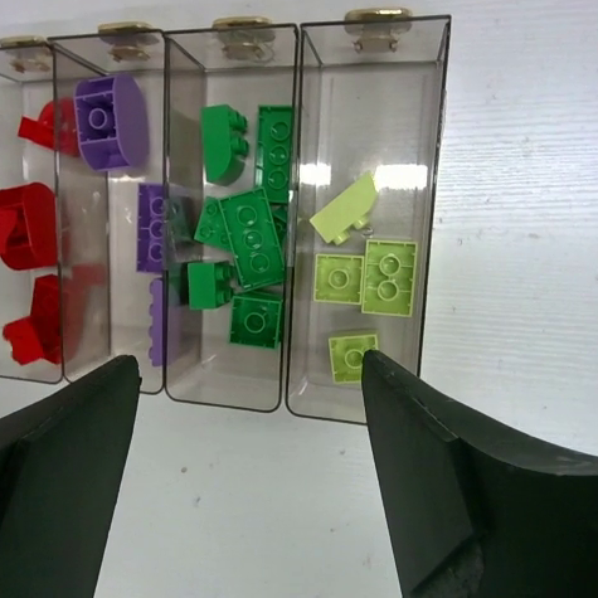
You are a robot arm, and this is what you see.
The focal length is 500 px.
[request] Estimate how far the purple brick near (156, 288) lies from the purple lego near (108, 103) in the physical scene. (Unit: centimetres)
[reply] 12.9
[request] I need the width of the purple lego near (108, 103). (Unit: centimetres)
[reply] 4.7
